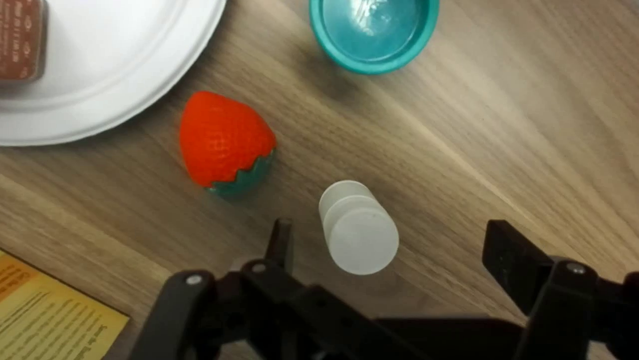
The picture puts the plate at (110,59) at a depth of 7 inches.
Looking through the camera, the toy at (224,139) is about 6 inches away.
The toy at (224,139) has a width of 2 inches.
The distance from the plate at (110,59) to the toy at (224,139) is 3 inches.
